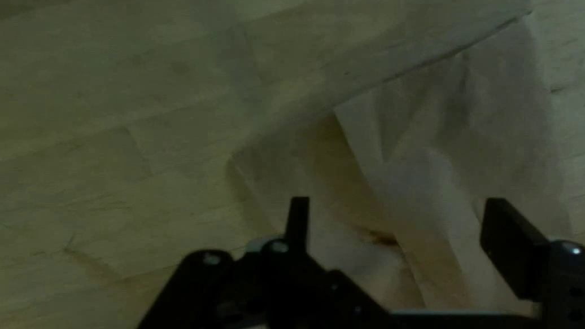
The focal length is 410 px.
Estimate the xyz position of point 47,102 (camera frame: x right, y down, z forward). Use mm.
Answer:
(-90, -23, 160)

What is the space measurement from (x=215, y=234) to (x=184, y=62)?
0.252ft

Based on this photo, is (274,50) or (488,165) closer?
(274,50)

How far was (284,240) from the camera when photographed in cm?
12.3

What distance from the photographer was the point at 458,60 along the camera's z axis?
15.1cm

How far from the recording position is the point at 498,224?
0.474 feet

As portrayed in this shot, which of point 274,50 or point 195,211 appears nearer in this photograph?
point 274,50

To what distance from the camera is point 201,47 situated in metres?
0.153

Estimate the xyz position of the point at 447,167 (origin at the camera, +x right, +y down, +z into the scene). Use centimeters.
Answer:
(6.7, 0.1, 17.6)

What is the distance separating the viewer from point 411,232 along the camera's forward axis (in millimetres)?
185

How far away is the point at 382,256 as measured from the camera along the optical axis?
0.642ft

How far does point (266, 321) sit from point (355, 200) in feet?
0.252

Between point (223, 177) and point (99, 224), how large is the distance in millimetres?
59

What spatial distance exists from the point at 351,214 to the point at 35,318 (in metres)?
0.161

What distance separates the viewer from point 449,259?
190 millimetres

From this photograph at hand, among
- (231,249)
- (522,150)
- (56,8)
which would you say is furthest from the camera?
(231,249)

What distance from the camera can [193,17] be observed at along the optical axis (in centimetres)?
14.8

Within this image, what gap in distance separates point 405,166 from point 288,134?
0.052 metres

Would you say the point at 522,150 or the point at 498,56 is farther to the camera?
the point at 522,150

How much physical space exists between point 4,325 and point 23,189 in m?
0.082

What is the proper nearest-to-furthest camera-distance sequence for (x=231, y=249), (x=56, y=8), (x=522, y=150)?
(x=56, y=8) → (x=522, y=150) → (x=231, y=249)

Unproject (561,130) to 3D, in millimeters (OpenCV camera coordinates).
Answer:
(115, -15, 170)

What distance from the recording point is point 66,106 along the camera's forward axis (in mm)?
161
